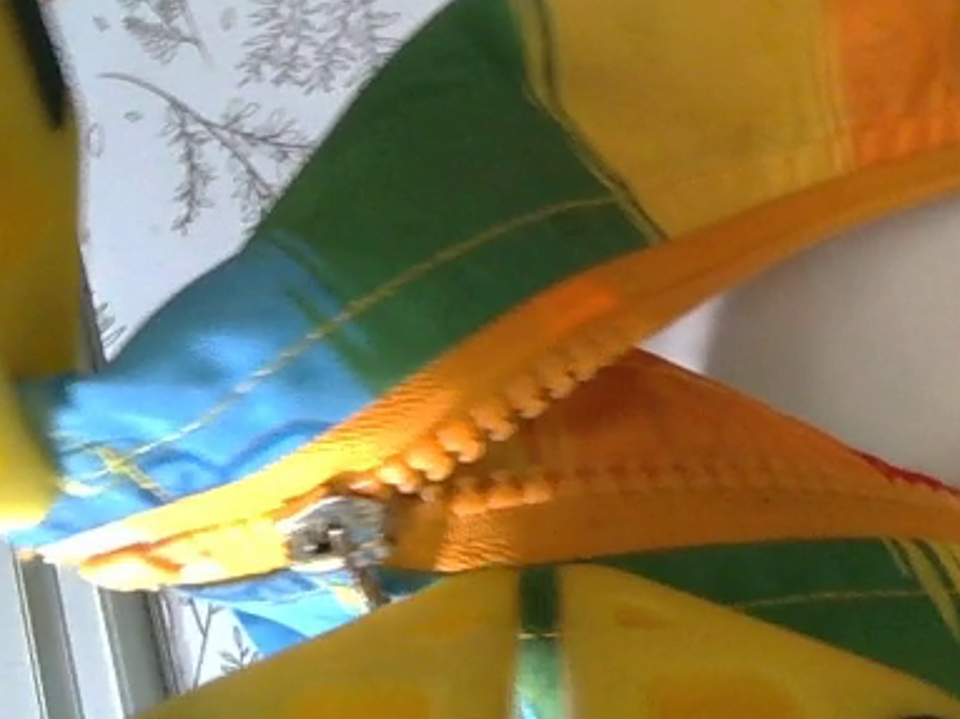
For the orange zipper located at 547,397 to get to the small metal slider located at 324,534, it must be dragged across the image to the left.
For the orange zipper located at 547,397 versus the small metal slider located at 324,534 in the camera frame, the vertical direction is up.
